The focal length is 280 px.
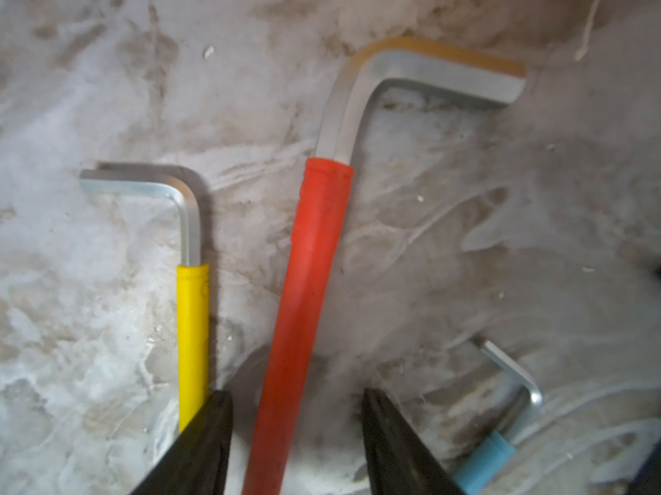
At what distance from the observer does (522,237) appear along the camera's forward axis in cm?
9.6

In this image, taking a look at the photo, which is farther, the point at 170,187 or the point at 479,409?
the point at 479,409

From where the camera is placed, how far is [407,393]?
3.91 inches

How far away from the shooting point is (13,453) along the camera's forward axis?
0.288 feet

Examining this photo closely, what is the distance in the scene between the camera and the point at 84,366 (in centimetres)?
8.6

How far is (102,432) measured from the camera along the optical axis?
0.296 ft

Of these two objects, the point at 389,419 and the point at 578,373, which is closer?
the point at 389,419

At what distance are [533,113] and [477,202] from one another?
29 millimetres

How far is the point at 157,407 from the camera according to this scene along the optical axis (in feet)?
0.30

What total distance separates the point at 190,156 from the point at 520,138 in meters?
0.10

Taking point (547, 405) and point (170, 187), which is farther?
point (547, 405)

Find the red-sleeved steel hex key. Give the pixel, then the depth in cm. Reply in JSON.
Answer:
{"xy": [307, 299], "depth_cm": 7.9}

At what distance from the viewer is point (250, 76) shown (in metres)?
0.08

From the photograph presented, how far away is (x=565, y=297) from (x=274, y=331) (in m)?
0.10

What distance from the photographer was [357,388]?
0.10 m

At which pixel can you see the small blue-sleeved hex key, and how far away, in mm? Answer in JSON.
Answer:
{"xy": [495, 445], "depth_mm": 101}

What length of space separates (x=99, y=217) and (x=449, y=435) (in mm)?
136

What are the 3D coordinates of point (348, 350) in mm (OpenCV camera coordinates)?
(5, 32, 95)

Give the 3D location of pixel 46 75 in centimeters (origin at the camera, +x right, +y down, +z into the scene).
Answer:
(-8.6, -4.8, 7.4)
